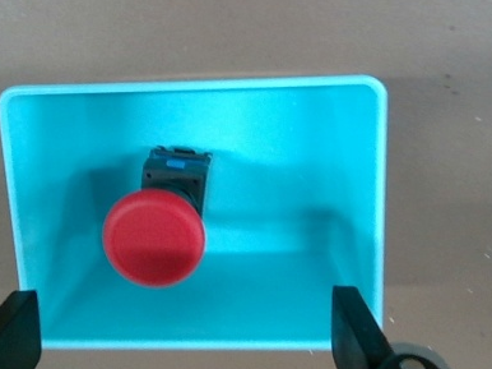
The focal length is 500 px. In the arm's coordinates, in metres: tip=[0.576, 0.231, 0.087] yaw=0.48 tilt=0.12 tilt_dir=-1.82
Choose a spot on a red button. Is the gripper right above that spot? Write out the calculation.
Red button: pixel (154, 229)
Going straight down, the gripper lands at: (196, 267)
Offset right in the image ≈ -0.015 m
Offset up in the image ≈ 0.015 m
Image right, in the arm's axes = (cos(yaw), sin(yaw)) = (cos(0.48), sin(0.48)) = (0.887, 0.462)
Image up, in the arm's axes = (-sin(yaw), cos(yaw)) = (-0.462, 0.887)
Move = offset right × image right + offset up × image up = -0.015 × (0.887, 0.462) + 0.015 × (-0.462, 0.887) = (-0.020, 0.006) m
Goal = tip + move = (0.576, 0.231) + (-0.020, 0.006) = (0.556, 0.237) m
Length of the move = √((-0.020)² + 0.006²) = 0.021 m
Lined up (within 0.02 m)? 0.021 ≥ 0.02, so no
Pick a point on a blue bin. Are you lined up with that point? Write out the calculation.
Blue bin: pixel (296, 187)
Going straight down, the gripper lands at: (196, 267)
Offset right in the image ≈ 0.043 m
Offset up in the image ≈ 0.007 m
Image right, in the arm's axes = (cos(yaw), sin(yaw)) = (cos(0.48), sin(0.48)) = (0.887, 0.462)
Image up, in the arm's axes = (-sin(yaw), cos(yaw)) = (-0.462, 0.887)
Move = offset right × image right + offset up × image up = 0.043 × (0.887, 0.462) + 0.007 × (-0.462, 0.887) = (0.035, 0.026) m
Goal = tip + move = (0.576, 0.231) + (0.035, 0.026) = (0.611, 0.257) m
Length of the move = √(0.035² + 0.026²) = 0.044 m
Lined up (within 0.02 m)? 0.044 ≥ 0.02, so no
